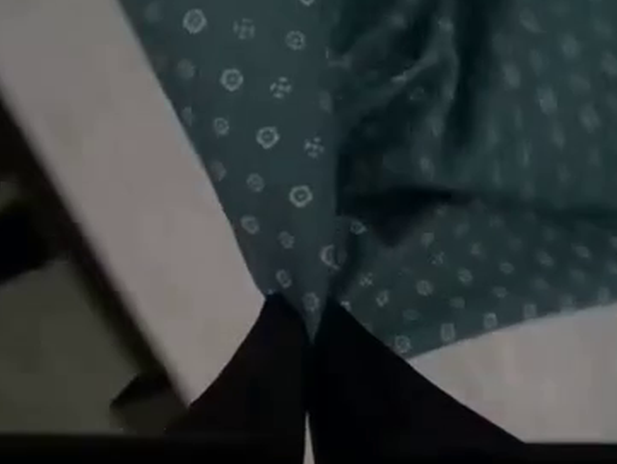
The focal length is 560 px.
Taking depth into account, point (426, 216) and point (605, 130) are 5.7 cm apart.
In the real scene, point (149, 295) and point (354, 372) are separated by 16.6 cm, point to point.
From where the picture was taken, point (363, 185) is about 18.0 cm away.
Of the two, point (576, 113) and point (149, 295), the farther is point (149, 295).
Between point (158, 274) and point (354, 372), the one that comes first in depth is point (354, 372).
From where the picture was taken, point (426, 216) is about 18.3 cm away.
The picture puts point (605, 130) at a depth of 17.4 cm.
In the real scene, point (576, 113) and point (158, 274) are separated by 15.7 cm, point to point.
